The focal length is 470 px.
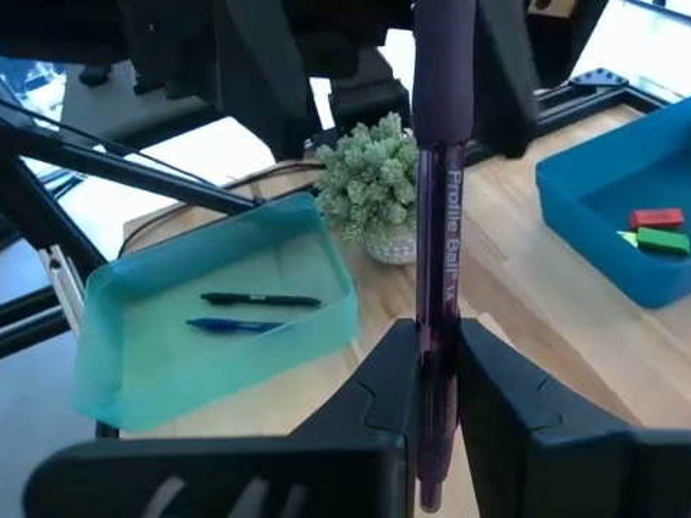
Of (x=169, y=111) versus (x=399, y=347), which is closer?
(x=399, y=347)

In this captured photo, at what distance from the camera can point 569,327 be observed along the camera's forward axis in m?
0.406

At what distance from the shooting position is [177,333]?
1.696 ft

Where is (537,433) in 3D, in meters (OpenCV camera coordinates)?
(0.025, 0.023, 0.059)

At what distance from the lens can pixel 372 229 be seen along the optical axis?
1.478ft

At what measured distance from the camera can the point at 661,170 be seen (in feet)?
1.695

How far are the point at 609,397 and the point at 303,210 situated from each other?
364mm

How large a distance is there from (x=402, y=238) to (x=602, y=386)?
0.224 metres

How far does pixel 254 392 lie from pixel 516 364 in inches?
15.63

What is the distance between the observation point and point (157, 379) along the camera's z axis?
41.0 cm

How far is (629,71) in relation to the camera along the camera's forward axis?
67.7 centimetres

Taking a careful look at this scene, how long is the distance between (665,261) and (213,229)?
477 mm

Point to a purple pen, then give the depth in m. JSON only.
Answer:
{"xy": [434, 216], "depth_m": 0.092}

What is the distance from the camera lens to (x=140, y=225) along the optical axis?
68.8 centimetres

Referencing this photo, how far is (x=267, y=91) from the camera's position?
9.6 centimetres

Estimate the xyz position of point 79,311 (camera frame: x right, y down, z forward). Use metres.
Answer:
(-0.263, 0.053, 0.495)

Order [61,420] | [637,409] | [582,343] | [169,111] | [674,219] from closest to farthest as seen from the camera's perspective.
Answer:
[637,409], [582,343], [674,219], [169,111], [61,420]

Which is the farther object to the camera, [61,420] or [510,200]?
[61,420]
